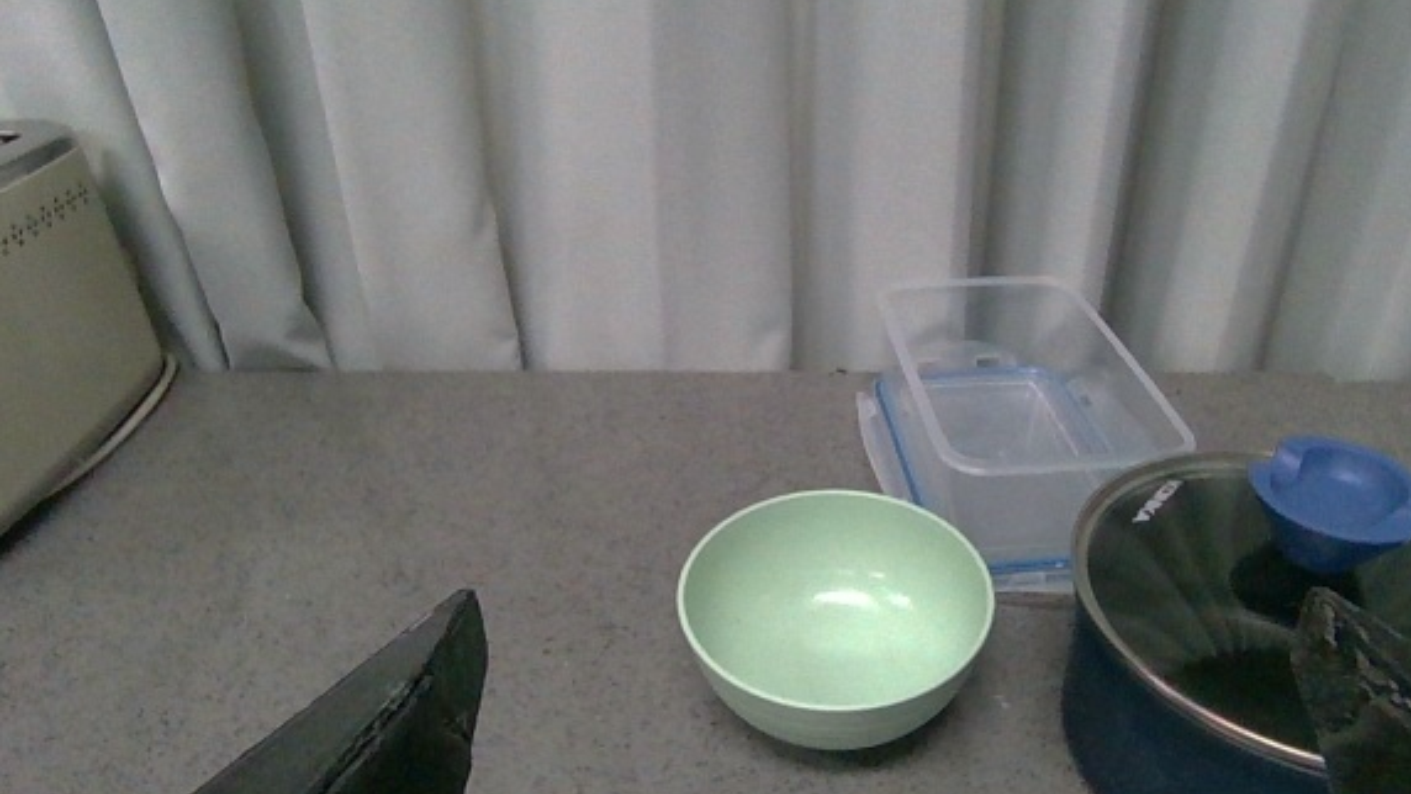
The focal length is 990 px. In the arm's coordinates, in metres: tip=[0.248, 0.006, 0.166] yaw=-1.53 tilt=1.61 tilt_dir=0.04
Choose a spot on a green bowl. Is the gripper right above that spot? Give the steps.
Green bowl: pixel (835, 620)
Where the gripper would land: below the picture
Gap right in the picture ~ 0.004 m
Gap up in the picture ~ 0.287 m
Picture right, in the arm's axes = (cos(yaw), sin(yaw)) = (cos(-1.53), sin(-1.53)) = (0.041, -0.999)
Picture up, in the arm's axes = (-sin(yaw), cos(yaw)) = (0.999, 0.041)
Move = gap right * picture right + gap up * picture up = 0.004 * (0.041, -0.999) + 0.287 * (0.999, 0.041) = (0.287, 0.008) m
Target = tip + move = (0.248, 0.006) + (0.287, 0.008) = (0.535, 0.014) m
Distance to move = sqrt(0.287**2 + 0.008**2) = 0.287 m
Lined up (within 0.02 m)? 0.287 >= 0.02, so no
